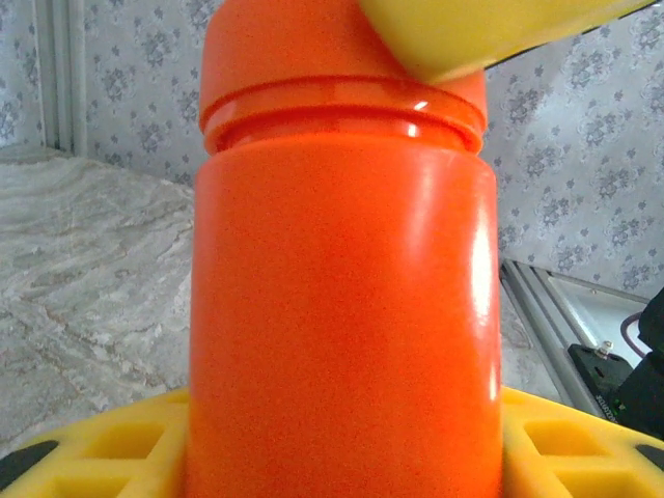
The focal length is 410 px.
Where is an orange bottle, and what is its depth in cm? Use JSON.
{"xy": [347, 337], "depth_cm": 5.2}
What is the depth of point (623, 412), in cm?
37.6
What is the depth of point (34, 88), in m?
0.570
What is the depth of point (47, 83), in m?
0.577
